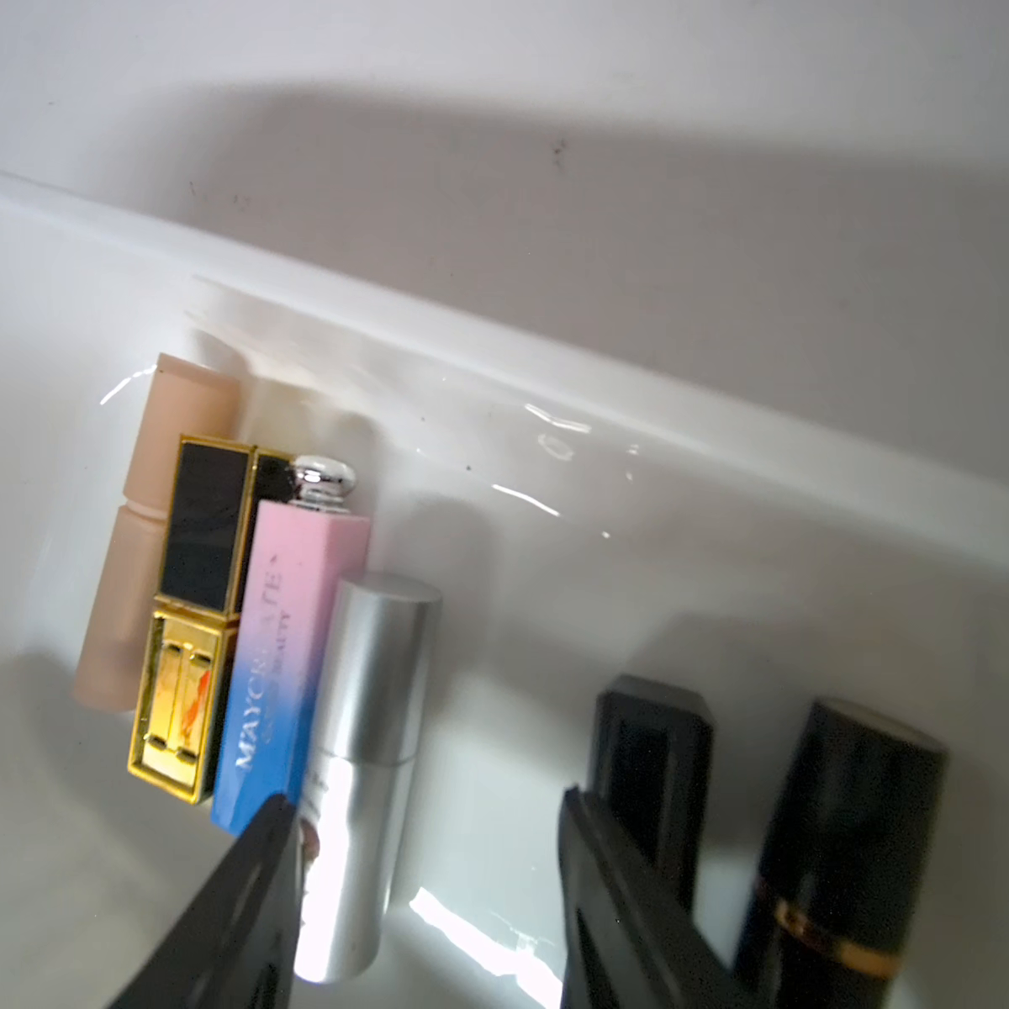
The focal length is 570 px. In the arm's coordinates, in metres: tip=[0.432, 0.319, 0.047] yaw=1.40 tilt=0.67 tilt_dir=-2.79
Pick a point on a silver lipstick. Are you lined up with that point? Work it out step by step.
Silver lipstick: at (387, 607)
Where the gripper would land if lowered straight down: (482, 760)
Gap right in the picture ≈ -0.014 m
Gap up in the picture ≈ 0.032 m
Picture right, in the arm's axes = (cos(yaw), sin(yaw)) = (cos(1.40), sin(1.40)) = (0.170, 0.985)
Picture up, in the arm's axes = (-sin(yaw), cos(yaw)) = (-0.985, 0.170)
Move = gap right × picture right + gap up × picture up = -0.014 × (0.170, 0.985) + 0.032 × (-0.985, 0.170) = (-0.034, -0.008) m
Target = tip + move = (0.432, 0.319) + (-0.034, -0.008) = (0.398, 0.311) m
Distance to move = √((-0.034)² + (-0.008)²) = 0.035 m
Lined up (within 0.02 m)? 0.035 ≥ 0.02, so no
